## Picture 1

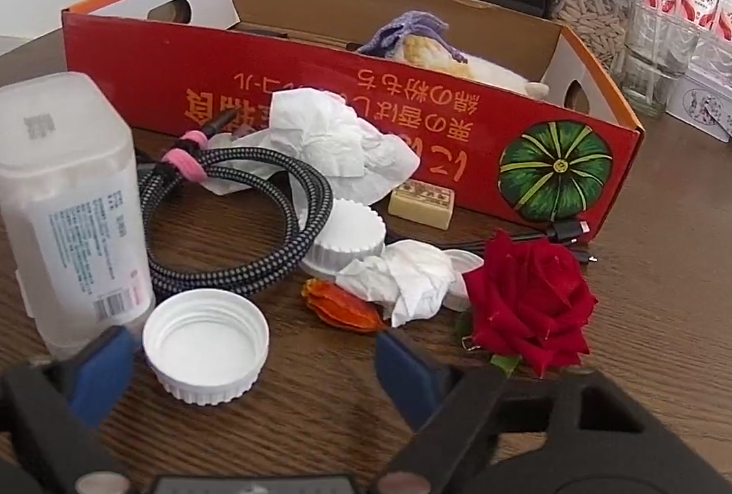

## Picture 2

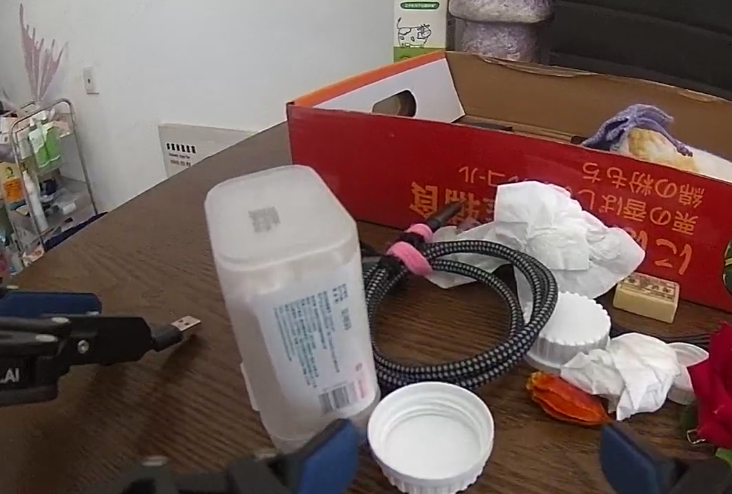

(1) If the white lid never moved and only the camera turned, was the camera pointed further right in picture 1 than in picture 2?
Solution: yes
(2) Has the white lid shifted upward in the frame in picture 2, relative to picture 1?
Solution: no
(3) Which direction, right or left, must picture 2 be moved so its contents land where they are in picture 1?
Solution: left
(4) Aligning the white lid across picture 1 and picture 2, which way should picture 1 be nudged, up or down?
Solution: down
